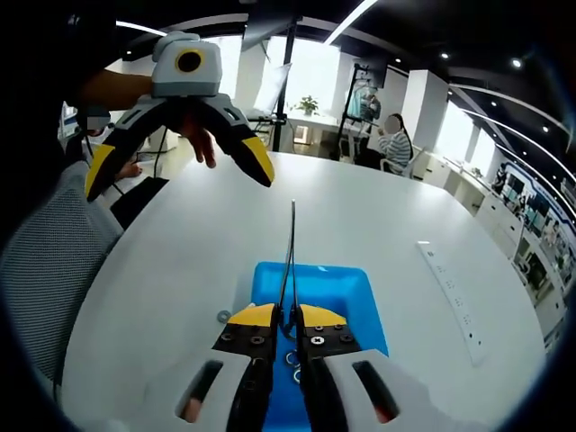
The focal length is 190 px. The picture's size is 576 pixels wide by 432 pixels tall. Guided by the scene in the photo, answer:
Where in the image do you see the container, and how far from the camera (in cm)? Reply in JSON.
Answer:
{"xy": [337, 288], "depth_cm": 21.4}

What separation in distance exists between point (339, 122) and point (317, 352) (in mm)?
2528

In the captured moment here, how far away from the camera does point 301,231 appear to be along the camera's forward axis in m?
0.324

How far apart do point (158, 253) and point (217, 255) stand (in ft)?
0.307

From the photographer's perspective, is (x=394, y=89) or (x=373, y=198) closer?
(x=373, y=198)

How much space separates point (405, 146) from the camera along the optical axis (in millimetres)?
1594

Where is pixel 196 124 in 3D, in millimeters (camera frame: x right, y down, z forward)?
(-106, -109, 179)

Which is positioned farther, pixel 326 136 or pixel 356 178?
pixel 326 136

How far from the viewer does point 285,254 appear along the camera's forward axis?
0.276 meters

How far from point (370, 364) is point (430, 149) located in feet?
15.497

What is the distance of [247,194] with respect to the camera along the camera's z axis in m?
0.397

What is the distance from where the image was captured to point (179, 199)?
346 mm

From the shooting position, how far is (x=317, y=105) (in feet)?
8.581

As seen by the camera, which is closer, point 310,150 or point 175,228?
point 175,228

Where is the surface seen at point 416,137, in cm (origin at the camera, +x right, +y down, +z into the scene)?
(263.8, -172.6, 303.2)

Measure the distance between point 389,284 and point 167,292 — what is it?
30.8cm

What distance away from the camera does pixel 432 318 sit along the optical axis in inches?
7.77

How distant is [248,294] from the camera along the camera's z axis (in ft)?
0.697
